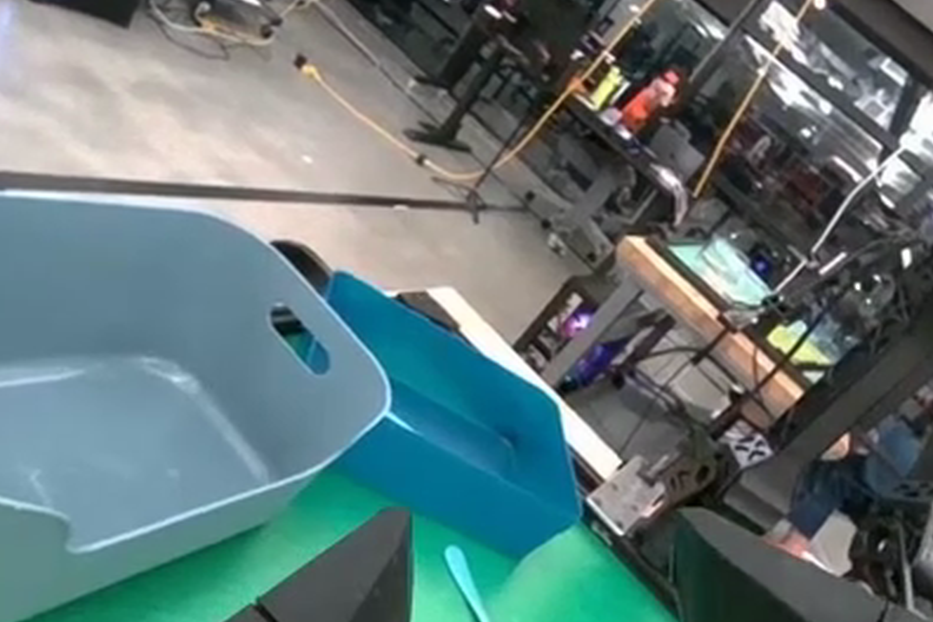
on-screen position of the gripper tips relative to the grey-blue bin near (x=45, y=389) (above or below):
below
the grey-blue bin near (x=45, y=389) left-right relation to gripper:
left
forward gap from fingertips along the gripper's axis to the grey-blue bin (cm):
33.4
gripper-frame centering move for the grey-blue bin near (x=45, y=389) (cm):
26.8 left and 8.8 down
